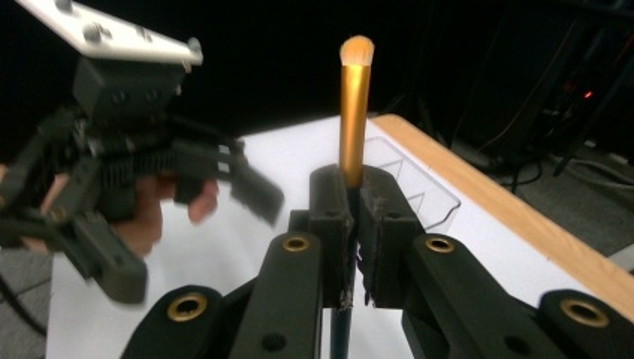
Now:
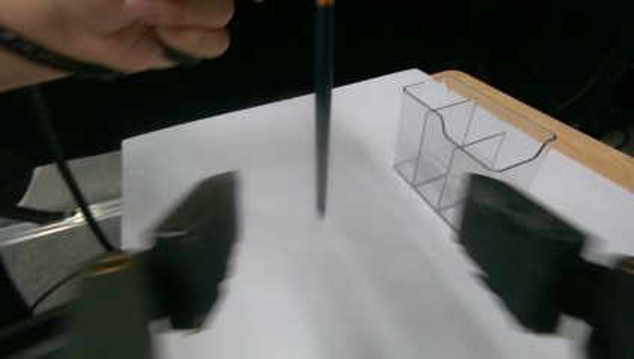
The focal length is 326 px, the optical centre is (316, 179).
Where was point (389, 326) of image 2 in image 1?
out of view
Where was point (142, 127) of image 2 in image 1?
hidden
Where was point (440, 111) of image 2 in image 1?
hidden
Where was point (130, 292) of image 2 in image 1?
on the gripper
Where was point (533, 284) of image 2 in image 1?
on the gripper
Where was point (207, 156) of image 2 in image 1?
hidden
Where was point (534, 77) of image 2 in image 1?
[467, 114]
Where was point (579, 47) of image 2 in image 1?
[502, 92]
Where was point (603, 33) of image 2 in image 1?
[519, 83]
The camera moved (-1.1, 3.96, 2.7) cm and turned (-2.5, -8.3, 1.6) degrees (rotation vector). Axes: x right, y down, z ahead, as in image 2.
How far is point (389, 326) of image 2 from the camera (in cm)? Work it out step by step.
In image 1: out of view, so can't triangulate
Estimated depth ≈ 24.8 cm
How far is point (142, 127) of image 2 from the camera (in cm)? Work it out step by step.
In image 1: hidden, so can't triangulate
Estimated depth ≈ 123.5 cm
